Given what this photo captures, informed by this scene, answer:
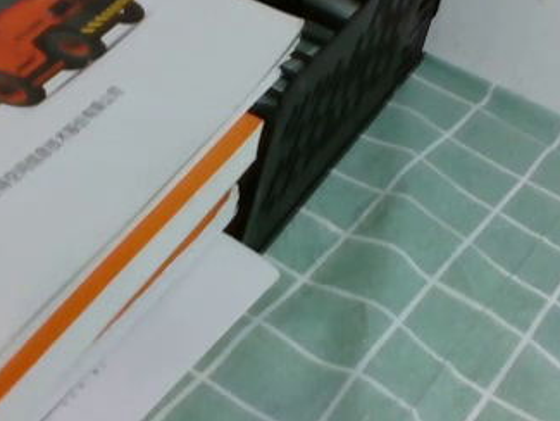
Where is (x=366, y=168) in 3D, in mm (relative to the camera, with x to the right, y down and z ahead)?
(42, -20, 507)

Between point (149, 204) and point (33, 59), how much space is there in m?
0.067

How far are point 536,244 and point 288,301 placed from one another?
0.138m

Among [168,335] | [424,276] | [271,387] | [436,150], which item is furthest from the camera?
[436,150]

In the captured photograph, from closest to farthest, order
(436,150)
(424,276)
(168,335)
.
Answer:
(168,335), (424,276), (436,150)

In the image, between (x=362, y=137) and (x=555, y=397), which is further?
(x=362, y=137)

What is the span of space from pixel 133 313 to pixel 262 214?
10.7 centimetres

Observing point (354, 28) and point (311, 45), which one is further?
point (311, 45)

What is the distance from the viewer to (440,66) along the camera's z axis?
1.942 feet

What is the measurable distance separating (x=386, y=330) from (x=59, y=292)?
20.5 cm

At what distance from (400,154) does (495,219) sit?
0.188 ft

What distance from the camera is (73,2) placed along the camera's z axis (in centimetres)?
33.9

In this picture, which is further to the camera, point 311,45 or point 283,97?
point 311,45

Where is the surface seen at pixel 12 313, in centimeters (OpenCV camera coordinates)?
(-6.2, 2.4, 23.9)

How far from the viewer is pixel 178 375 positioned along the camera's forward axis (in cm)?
32.0

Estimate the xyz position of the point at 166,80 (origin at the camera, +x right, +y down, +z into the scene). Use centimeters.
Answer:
(-3.5, -4.0, 32.1)

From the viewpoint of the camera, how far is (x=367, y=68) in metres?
0.483

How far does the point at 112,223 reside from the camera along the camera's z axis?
27.1 centimetres

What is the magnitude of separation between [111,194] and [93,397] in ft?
0.213

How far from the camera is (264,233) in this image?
0.431 m

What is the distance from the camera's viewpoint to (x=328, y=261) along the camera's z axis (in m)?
0.450

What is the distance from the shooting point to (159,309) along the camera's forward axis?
0.334 metres

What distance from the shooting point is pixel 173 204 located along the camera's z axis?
292mm
